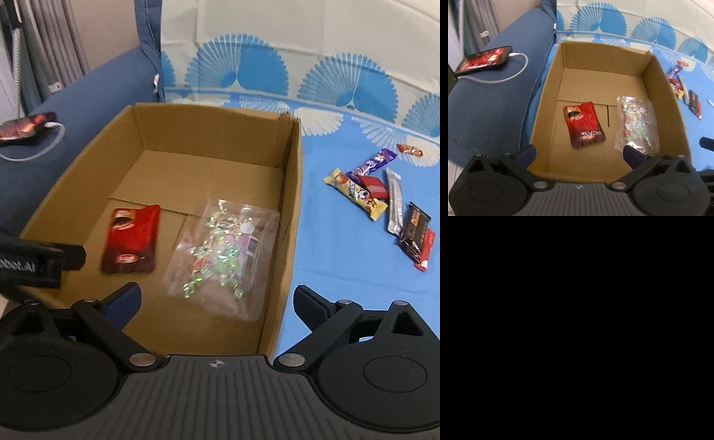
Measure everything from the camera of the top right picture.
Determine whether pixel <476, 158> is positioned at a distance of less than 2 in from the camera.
Nope

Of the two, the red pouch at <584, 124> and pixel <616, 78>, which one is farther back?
Pixel <616, 78>

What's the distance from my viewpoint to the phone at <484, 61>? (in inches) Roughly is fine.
Roughly 9 in

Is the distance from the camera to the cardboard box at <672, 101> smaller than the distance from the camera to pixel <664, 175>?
Nope

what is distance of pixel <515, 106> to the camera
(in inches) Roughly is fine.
Roughly 11 in

